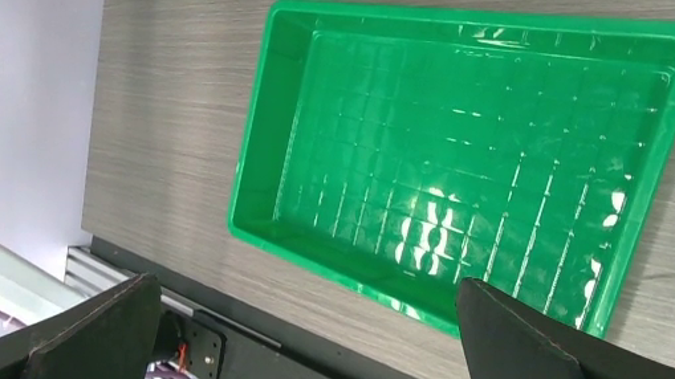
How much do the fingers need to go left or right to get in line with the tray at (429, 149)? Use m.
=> 0.107 m to the right
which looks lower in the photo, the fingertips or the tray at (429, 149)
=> the fingertips
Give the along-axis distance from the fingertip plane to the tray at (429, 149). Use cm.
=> 27.8 cm
